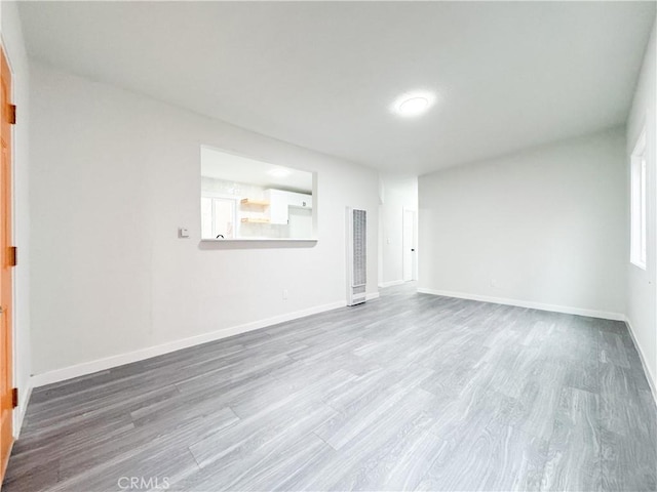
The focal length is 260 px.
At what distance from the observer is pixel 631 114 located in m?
2.79

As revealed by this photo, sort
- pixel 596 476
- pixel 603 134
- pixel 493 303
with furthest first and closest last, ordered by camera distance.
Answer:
pixel 493 303 > pixel 603 134 > pixel 596 476

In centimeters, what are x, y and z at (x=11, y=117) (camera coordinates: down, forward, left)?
(-74, 149, 181)

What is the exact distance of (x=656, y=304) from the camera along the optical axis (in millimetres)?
1768

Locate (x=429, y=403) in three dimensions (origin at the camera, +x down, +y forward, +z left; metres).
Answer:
(1.03, 1.70, -0.66)

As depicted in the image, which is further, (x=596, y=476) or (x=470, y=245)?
(x=470, y=245)

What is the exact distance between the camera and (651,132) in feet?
6.04

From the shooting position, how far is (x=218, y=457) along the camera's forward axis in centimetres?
129

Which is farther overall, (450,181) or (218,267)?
(450,181)

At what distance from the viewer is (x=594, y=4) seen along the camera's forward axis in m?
1.57

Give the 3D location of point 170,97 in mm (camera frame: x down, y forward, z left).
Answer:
(-1402, 2459, 1490)

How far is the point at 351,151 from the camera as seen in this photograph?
3.96m

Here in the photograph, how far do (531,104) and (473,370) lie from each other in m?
2.67

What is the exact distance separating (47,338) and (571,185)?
240 inches

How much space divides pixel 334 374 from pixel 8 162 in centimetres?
243

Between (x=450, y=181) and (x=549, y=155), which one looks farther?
(x=450, y=181)

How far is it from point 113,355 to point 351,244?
324 cm

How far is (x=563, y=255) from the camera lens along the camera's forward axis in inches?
150

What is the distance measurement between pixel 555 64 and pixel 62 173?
3998 millimetres

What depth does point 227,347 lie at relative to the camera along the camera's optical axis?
2.62 metres

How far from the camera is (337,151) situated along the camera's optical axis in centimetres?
395

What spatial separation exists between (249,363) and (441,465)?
63.8 inches

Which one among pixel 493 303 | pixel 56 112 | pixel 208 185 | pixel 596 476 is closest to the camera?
pixel 596 476
